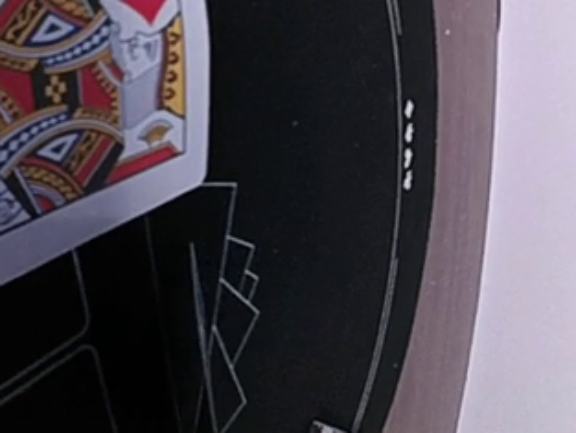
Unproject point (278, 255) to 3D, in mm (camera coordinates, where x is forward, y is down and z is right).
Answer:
(183, 11, -3)

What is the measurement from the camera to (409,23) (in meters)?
0.246

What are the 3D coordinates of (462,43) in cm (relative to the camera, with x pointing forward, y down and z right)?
(33.2, -9.5, 9.9)

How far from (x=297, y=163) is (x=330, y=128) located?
23 mm

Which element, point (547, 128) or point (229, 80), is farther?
point (547, 128)

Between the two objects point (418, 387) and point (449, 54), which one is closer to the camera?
point (449, 54)

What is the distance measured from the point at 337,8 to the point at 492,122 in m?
0.286

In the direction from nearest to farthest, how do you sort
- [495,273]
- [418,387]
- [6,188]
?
[6,188] → [418,387] → [495,273]

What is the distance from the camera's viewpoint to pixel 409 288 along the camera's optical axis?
0.307 metres

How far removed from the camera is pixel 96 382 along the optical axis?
125 millimetres

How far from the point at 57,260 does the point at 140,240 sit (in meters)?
0.023

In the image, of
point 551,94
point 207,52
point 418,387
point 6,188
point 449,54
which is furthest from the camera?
point 551,94

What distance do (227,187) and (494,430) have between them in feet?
1.760

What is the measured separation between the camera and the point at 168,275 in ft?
0.456

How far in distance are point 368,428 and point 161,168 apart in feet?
0.719

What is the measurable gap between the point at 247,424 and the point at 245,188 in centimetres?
7.7

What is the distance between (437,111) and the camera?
29.7 cm

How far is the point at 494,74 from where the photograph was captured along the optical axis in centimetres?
41.9

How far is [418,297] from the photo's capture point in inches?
12.79

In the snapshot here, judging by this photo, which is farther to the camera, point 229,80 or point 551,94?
point 551,94

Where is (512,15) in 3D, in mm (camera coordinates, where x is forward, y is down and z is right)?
(430, -145, 170)

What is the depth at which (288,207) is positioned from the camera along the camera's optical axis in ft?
0.595

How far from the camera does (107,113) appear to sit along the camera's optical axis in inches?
4.39
